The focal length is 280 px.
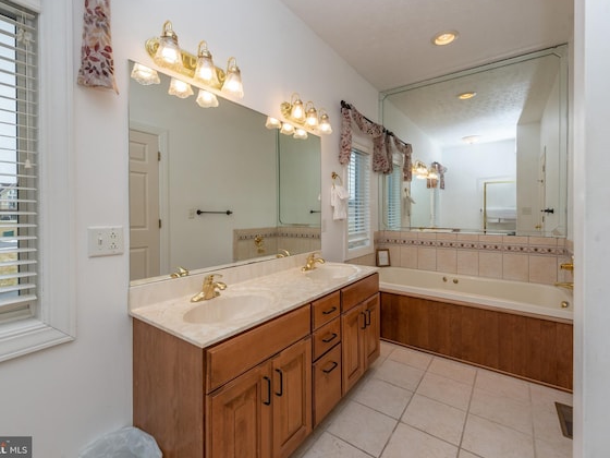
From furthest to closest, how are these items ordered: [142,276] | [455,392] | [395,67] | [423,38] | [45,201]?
[395,67] → [423,38] → [455,392] → [142,276] → [45,201]

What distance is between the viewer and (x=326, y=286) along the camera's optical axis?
5.52 feet

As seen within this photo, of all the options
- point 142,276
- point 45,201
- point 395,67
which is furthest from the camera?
point 395,67

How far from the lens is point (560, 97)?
102 inches

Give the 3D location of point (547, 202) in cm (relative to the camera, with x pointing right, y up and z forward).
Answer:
(234, 26, 271)

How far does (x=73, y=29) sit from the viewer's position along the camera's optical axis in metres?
1.08

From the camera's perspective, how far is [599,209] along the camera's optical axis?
1.84ft

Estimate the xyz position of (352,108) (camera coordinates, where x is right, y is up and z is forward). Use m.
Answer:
(0.47, 1.19, 2.76)

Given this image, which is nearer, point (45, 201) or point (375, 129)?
point (45, 201)

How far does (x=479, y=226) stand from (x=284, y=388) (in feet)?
9.38

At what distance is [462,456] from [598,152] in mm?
1654

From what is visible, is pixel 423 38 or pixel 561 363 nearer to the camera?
pixel 561 363

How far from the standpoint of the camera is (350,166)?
297cm

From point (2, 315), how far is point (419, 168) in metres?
3.77

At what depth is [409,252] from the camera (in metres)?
3.48

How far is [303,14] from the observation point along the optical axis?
2177 mm

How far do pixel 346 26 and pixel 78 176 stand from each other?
2226mm

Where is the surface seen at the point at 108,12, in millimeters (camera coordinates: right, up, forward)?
(-770, 848, 1102)

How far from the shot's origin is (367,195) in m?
3.30

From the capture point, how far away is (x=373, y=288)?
7.03 feet

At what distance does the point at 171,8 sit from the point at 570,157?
10.3ft

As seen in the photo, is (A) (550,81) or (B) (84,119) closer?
(B) (84,119)

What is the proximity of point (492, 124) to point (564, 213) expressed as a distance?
125 centimetres
